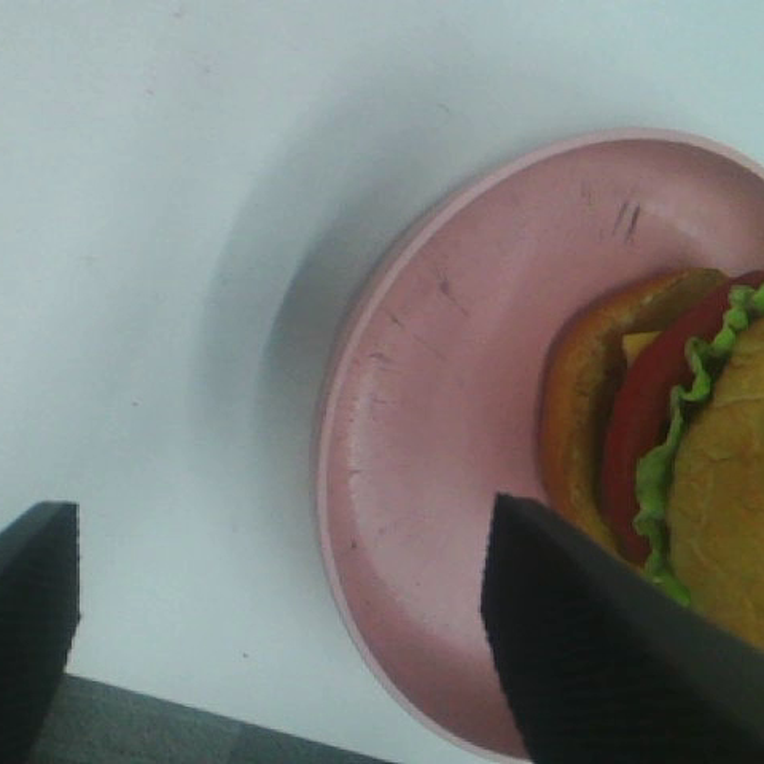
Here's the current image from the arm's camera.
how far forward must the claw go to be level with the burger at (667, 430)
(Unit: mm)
Still 99 mm.
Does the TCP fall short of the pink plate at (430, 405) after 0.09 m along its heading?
Yes
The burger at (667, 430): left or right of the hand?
Right.
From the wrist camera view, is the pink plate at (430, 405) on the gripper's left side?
No
